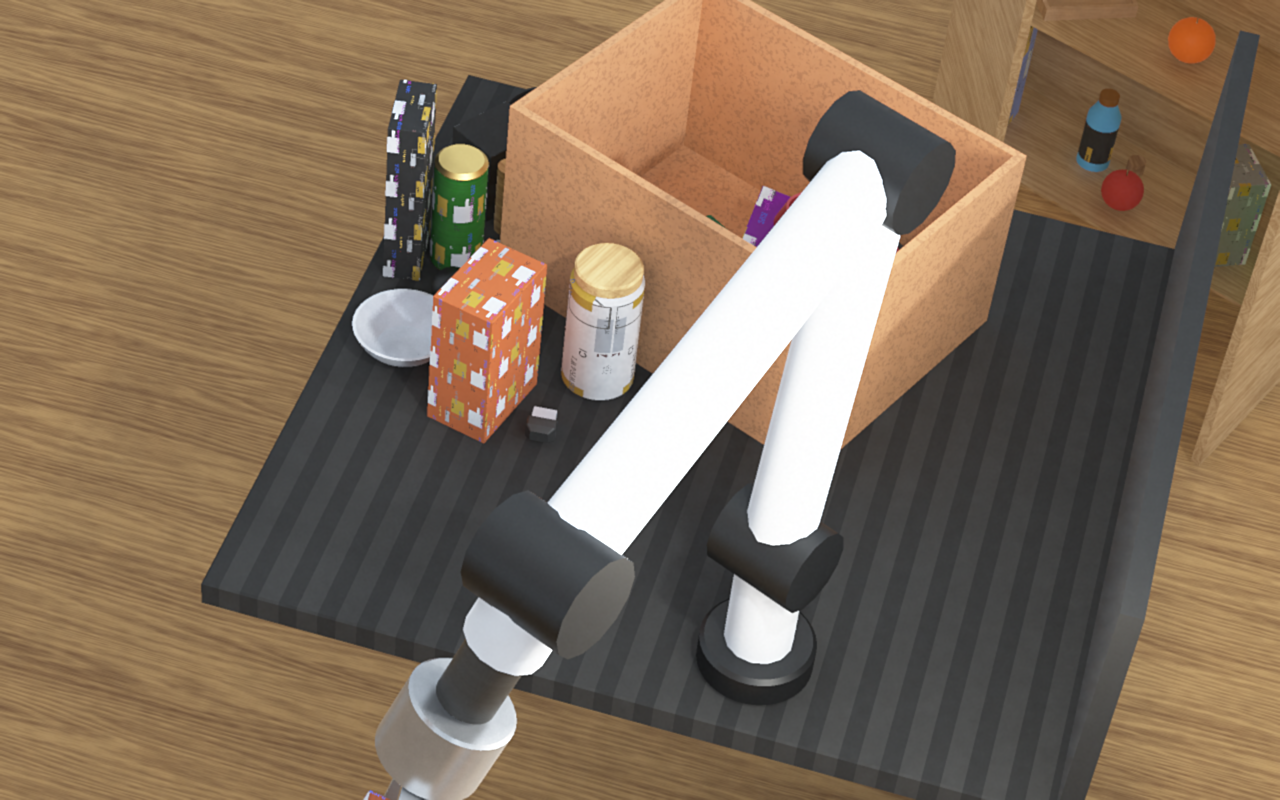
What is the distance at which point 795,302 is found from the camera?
2.053 metres

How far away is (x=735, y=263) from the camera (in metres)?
2.613

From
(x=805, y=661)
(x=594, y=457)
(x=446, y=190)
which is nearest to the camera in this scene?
(x=594, y=457)

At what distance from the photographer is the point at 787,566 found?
2.376 metres

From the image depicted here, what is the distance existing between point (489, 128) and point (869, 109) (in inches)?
31.86

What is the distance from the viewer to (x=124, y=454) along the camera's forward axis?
376.7 centimetres

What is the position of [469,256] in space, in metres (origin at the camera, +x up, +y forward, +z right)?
(0.144, 2.839, -0.171)

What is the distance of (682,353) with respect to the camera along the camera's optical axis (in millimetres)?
2009

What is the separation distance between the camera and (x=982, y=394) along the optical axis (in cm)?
280.2

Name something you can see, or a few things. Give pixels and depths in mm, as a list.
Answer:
- jar (603, 321): 2666 mm
- plug (541, 425): 2692 mm

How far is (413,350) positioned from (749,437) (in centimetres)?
34.1

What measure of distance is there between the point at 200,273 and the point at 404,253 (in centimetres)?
126.8

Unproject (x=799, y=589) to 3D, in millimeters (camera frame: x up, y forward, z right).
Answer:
(-161, 2397, 135)

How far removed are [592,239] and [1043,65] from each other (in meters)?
1.876

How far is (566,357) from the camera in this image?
2730 mm

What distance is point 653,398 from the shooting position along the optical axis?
1979mm

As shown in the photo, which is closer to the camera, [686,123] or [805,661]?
[805,661]

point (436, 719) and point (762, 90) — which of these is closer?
point (436, 719)
